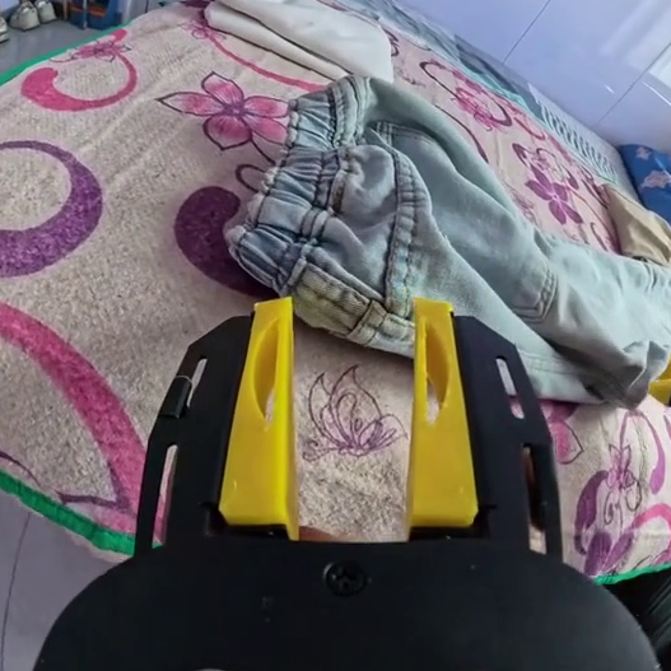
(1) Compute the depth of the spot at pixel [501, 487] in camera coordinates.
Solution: around 6.6 centimeters
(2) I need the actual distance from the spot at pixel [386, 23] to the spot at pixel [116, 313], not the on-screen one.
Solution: around 106.9 centimeters
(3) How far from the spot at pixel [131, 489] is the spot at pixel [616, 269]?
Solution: around 75.5 centimeters
